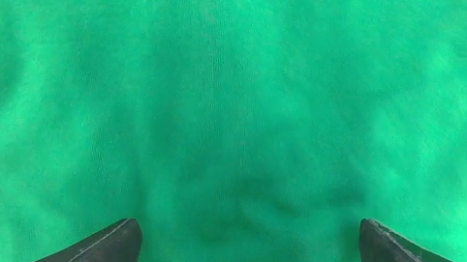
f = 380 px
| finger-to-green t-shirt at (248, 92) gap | 5.3 cm. |
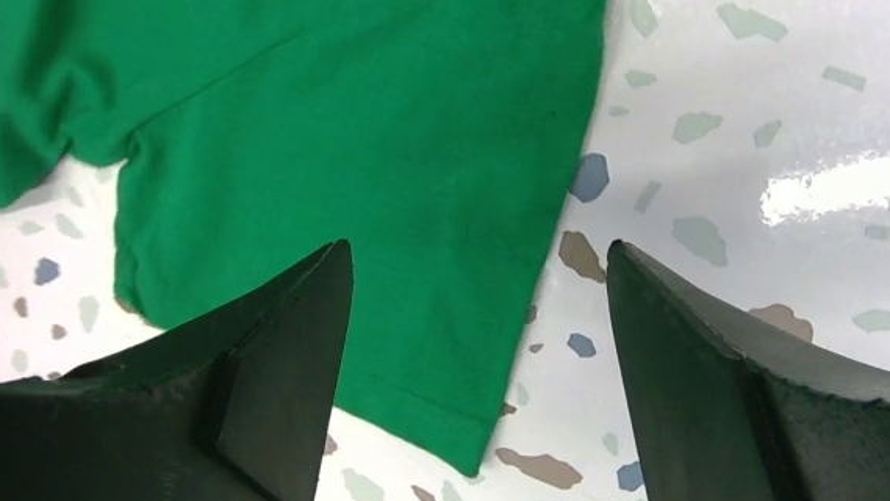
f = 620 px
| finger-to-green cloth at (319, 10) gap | 10.8 cm. |
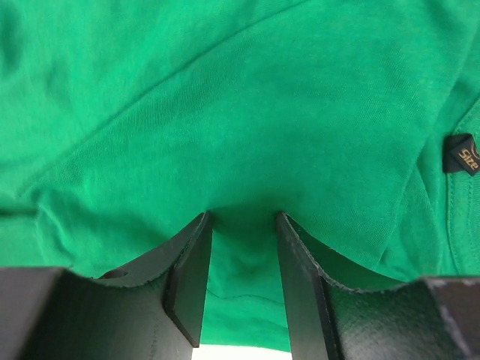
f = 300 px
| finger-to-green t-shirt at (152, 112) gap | 6.7 cm. |
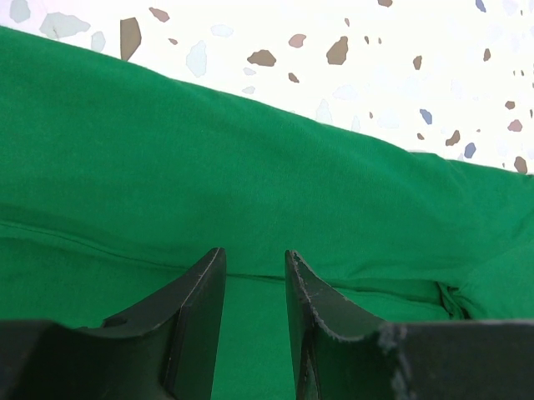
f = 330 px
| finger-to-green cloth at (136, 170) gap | 8.3 cm. |
